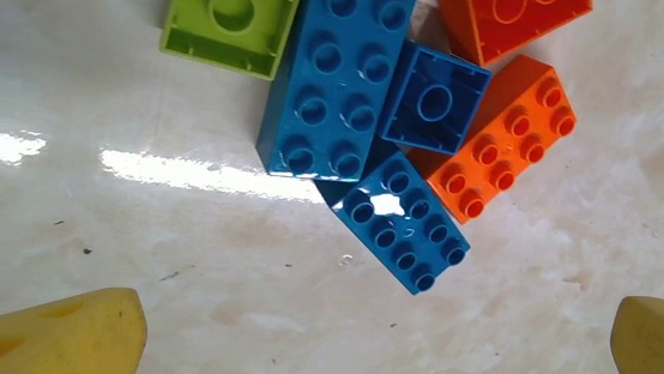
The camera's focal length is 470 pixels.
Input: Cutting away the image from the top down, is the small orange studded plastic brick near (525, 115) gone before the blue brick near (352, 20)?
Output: no
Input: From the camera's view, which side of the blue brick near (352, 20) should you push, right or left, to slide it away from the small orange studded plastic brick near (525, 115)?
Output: right
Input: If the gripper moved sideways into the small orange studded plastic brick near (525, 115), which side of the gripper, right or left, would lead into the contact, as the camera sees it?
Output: right
